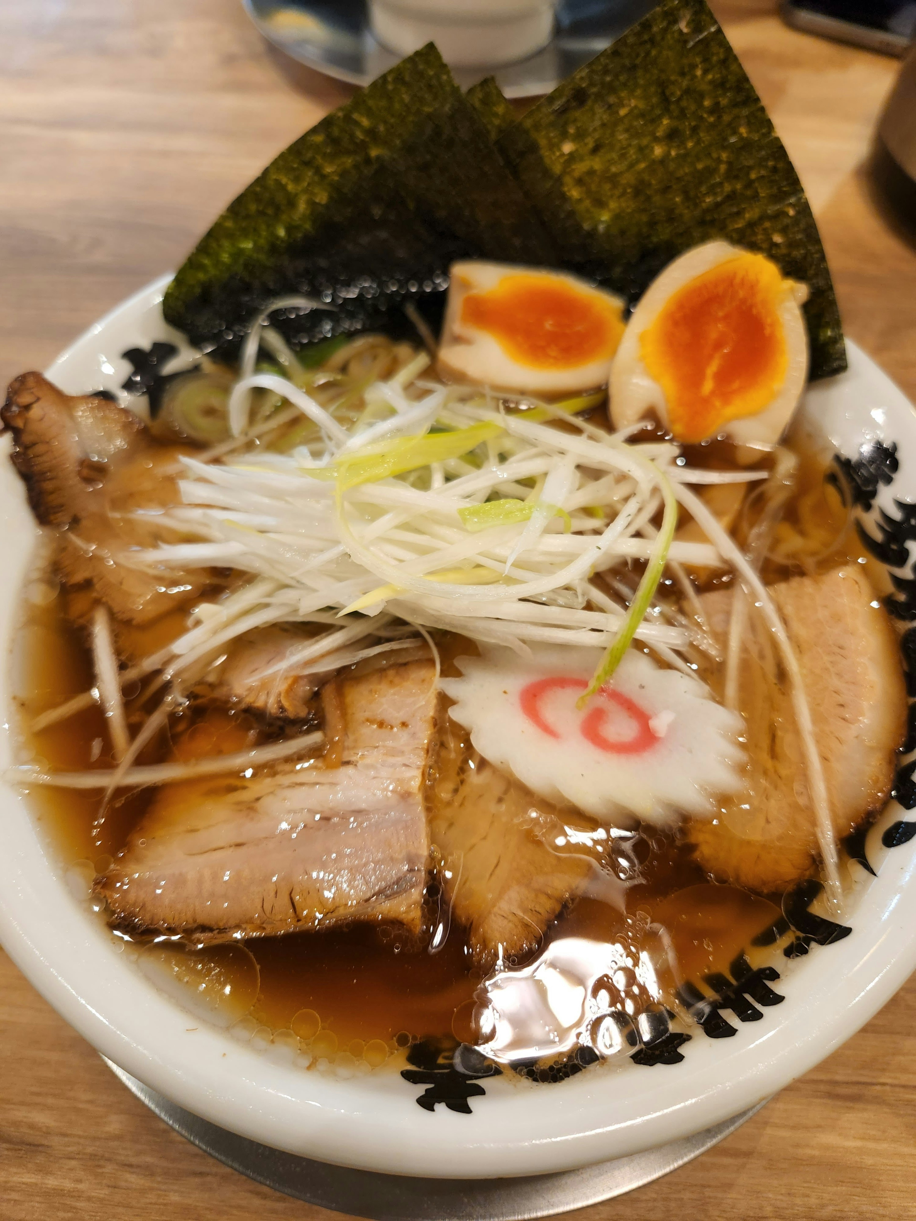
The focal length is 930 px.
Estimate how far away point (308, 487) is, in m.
0.19
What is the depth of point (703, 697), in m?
0.18
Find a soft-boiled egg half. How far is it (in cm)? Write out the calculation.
Pixel: (713, 349)
Endpoints: (621, 427), (782, 276)
Apparent size = √((782 − 621)² + (427 − 276)²) = 221 px
True size ≈ 5.0 cm
Depth = focal length × true size ÷ apparent size = 930 × 5.0 ÷ 221 = 21.0 cm
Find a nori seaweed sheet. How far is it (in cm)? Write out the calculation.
Pixel: (360, 214)
Endpoints: (166, 316), (492, 144)
Apparent size = √((492 − 166)² + (316 − 144)²) = 369 px
True size ≈ 8.7 cm
Depth = focal length × true size ÷ apparent size = 930 × 8.7 ÷ 369 = 21.9 cm
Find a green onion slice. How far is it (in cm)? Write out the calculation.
Pixel: (642, 586)
Endpoints: (581, 706), (669, 481)
Apparent size = √((669 − 581)² + (706 − 481)²) = 242 px
True size ≈ 4.6 cm
Depth = focal length × true size ÷ apparent size = 930 × 4.6 ÷ 242 = 17.7 cm
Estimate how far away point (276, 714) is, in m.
0.18
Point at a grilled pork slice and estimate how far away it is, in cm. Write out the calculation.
Pixel: (292, 833)
Endpoints: (116, 926), (426, 757)
Apparent size = √((426 − 116)² + (926 − 757)²) = 353 px
True size ≈ 6.3 cm
Depth = focal length × true size ÷ apparent size = 930 × 6.3 ÷ 353 = 16.6 cm
